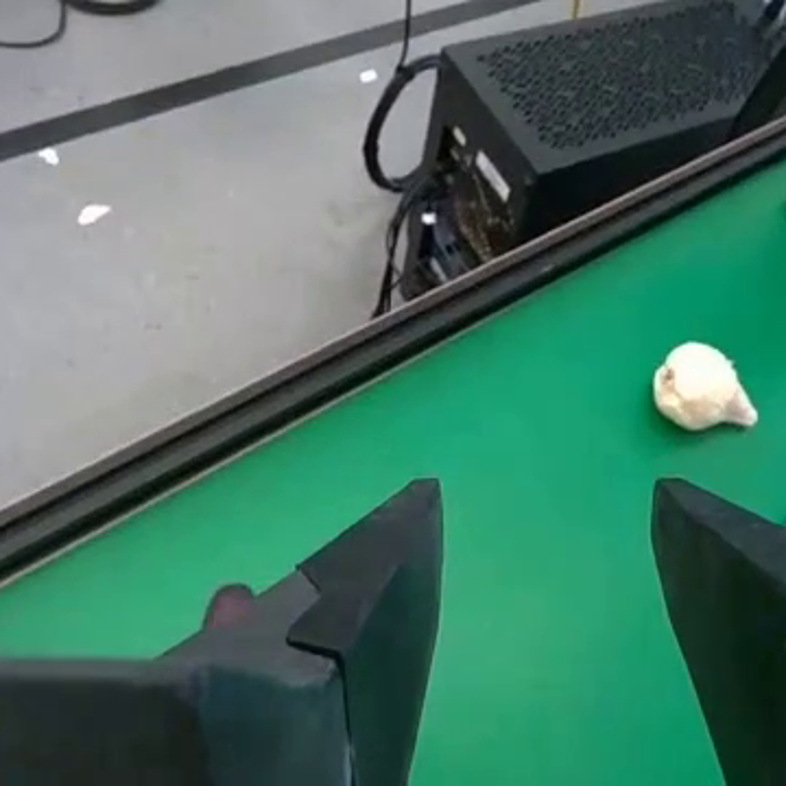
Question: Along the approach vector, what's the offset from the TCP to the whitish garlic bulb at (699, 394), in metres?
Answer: Looks like 0.250 m.

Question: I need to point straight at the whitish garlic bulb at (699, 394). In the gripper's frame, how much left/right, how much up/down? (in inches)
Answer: Move the gripper 4.0 in to the right and 2.6 in down.

